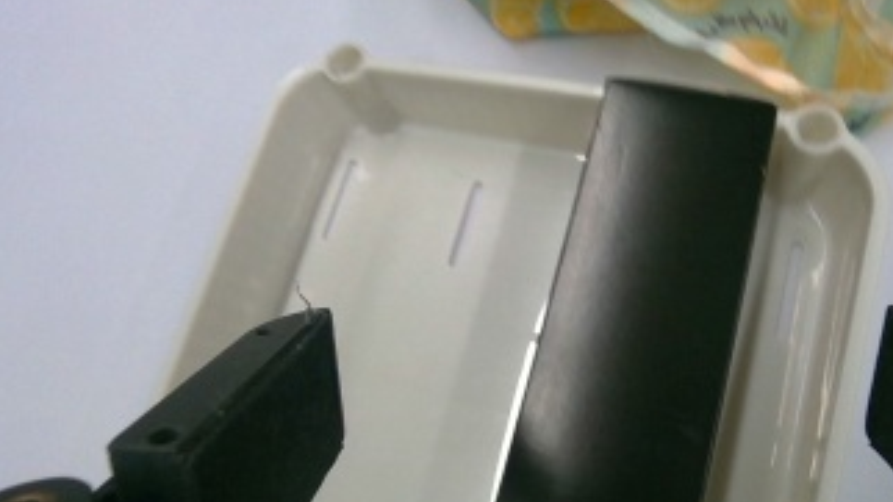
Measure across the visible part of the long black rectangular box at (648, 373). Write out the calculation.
Actual span: about 4.6 cm
Opposite edges: (538, 350), (722, 389)
Apparent span = sqrt((722 - 538)^2 + (389 - 350)^2) = 188 px
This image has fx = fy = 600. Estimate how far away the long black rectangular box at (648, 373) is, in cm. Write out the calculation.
Distance from the camera = focal length * actual span / apparent span = 600 * 4.6 / 188 = 14.7 cm
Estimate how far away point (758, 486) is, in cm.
18.9
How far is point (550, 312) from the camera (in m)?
0.155
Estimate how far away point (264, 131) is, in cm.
21.6
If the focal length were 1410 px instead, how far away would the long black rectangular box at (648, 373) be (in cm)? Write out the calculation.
Distance from the camera = focal length * actual span / apparent span = 1410 * 4.6 / 188 = 34.5 cm
